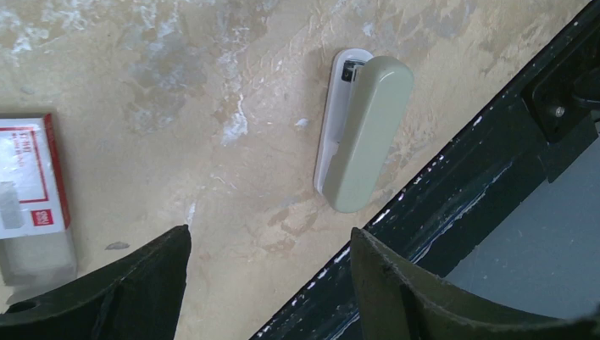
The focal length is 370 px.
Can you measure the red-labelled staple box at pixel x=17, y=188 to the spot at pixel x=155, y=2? 13 centimeters
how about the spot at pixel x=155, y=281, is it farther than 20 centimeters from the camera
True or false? false
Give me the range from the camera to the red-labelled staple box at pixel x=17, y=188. 19 centimeters
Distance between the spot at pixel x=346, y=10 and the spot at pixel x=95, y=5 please 15 centimeters
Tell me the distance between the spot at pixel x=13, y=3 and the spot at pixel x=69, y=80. 4 centimeters
